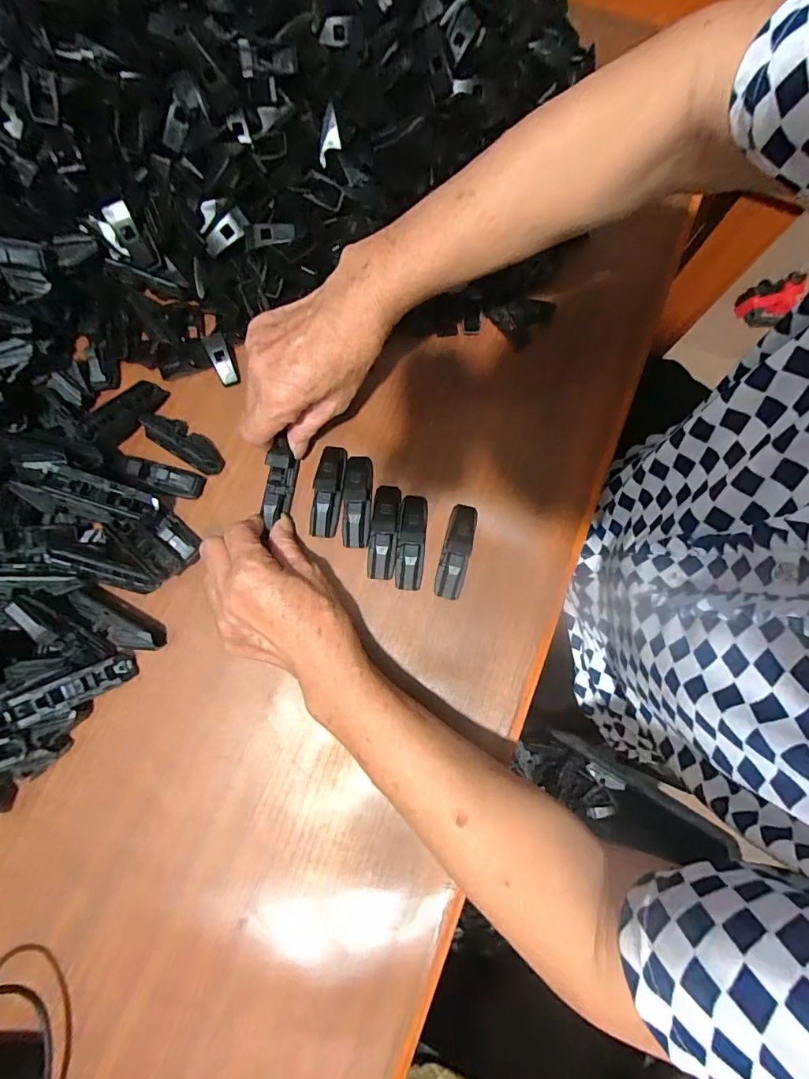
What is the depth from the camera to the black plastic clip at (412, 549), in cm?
35.4
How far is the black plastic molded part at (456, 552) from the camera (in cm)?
35.5
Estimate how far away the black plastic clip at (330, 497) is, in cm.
35.9
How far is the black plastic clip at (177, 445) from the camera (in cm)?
36.1
